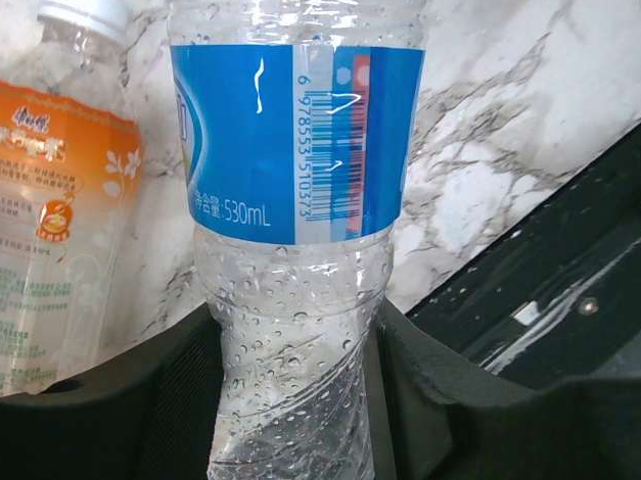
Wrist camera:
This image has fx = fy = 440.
[request] how far away is the spot at (150, 93) from the camera in this shot
a) 21.5 centimetres b) 11.3 centimetres
[reply] a)
[request] Compute the depth of the spot at (119, 325) in camera coordinates.
a) 40.1 centimetres b) 23.2 centimetres
[reply] b)
[request] For the log: distance between the spot at (148, 436) and the spot at (20, 100)?
a) 13.7 centimetres b) 9.1 centimetres
[reply] a)
[request] What's the range from the camera to the spot at (584, 308)?
a) 29.2 centimetres b) 8.3 centimetres c) 15.6 centimetres d) 4.4 centimetres
[reply] a)
[request] Can you tell how far the spot at (162, 161) is from the camera?
a) 22.2 centimetres b) 6.2 centimetres c) 3.3 centimetres d) 11.8 centimetres
[reply] a)
[request] Is the spot at (631, 205) or is the spot at (20, 100) the farther one from the camera?
a) the spot at (631, 205) b) the spot at (20, 100)
[reply] a)
[request] What's the distance between the spot at (119, 325) and the spot at (150, 93)?
a) 55.4 centimetres b) 12.0 centimetres c) 25.8 centimetres
[reply] b)
[request] What's the z-distance of the spot at (148, 436) from the camera?
a) 3.9 centimetres b) 7.1 centimetres
[reply] b)
